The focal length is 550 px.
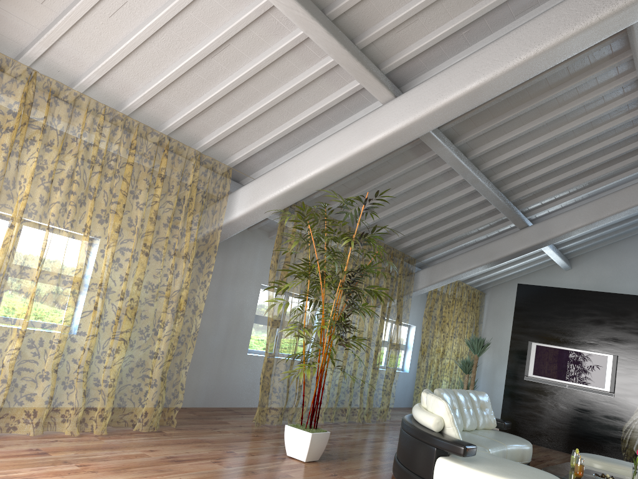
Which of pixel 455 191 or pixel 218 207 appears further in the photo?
pixel 218 207

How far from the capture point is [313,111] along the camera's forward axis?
514 cm

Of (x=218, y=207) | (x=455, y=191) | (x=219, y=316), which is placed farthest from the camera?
(x=218, y=207)

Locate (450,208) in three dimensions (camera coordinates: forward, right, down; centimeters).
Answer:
(781, 185, -44)

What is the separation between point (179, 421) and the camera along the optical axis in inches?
219

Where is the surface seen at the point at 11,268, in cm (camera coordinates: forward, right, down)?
(971, -540, 51)

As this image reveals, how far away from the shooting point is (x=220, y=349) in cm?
679

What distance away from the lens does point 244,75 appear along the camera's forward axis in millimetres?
4525

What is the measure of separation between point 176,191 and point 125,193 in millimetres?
7114

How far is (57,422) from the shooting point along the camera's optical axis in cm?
878

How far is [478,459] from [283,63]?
355 cm

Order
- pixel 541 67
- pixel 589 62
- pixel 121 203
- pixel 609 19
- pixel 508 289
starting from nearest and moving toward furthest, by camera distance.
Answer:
pixel 609 19 < pixel 541 67 < pixel 589 62 < pixel 508 289 < pixel 121 203

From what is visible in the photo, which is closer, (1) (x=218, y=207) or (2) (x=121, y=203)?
(1) (x=218, y=207)

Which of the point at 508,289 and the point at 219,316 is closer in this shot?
the point at 219,316

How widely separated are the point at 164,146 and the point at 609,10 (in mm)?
8053

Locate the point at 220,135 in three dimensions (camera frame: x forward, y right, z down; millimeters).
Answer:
(5172, -924, -977)

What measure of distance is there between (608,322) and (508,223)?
7.45ft

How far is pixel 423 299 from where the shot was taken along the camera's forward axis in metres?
11.3

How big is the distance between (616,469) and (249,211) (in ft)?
15.3

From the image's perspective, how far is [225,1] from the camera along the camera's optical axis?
3911mm

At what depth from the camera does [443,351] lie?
65.4 ft

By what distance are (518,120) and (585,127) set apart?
3.42 ft

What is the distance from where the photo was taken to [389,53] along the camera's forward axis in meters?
4.72
